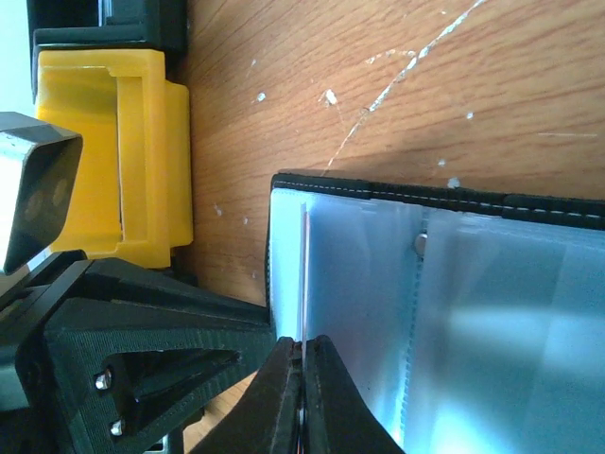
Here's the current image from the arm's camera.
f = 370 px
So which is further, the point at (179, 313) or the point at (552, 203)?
point at (179, 313)

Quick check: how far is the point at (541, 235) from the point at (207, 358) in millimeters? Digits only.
133

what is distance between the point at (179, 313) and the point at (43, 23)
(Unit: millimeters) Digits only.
306

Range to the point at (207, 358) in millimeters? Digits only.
157

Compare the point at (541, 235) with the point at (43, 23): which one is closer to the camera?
point at (541, 235)

